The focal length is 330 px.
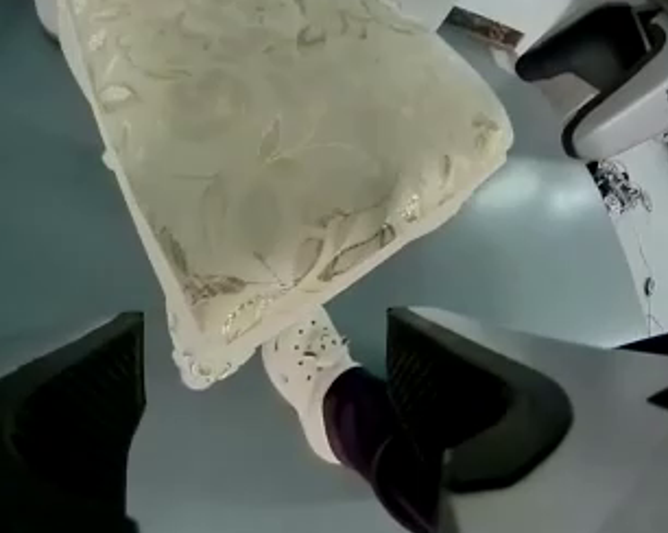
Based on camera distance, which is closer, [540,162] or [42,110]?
[42,110]

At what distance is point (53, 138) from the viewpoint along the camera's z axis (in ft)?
1.38

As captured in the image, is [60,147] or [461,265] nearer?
[60,147]

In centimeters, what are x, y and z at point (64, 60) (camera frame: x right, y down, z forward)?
(-56.1, -39.5, 44.5)

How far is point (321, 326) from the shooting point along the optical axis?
0.48 metres

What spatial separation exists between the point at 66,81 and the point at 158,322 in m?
0.51

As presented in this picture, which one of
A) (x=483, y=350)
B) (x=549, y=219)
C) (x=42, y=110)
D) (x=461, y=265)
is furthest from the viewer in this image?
(x=549, y=219)

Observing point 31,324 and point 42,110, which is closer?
point 31,324

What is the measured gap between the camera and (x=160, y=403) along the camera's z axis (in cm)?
42.3

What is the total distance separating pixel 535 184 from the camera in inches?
35.02

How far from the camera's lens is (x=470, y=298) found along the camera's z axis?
67.1cm

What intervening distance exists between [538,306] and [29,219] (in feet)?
3.31

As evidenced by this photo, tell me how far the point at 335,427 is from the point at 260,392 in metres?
0.12

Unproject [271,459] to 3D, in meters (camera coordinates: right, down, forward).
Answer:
(-0.076, 0.274, 0.459)

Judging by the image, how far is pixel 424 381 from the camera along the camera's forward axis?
0.08 meters

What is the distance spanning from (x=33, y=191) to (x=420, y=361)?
605 mm

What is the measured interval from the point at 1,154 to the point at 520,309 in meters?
1.06

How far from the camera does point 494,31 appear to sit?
1119mm

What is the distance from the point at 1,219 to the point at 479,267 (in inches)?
34.98

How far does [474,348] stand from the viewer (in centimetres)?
7.2

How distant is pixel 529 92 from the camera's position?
1101 millimetres

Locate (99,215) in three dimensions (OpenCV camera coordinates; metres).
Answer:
(-0.367, -0.060, 0.438)

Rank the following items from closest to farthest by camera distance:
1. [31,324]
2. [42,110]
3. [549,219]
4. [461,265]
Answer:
[31,324], [42,110], [461,265], [549,219]
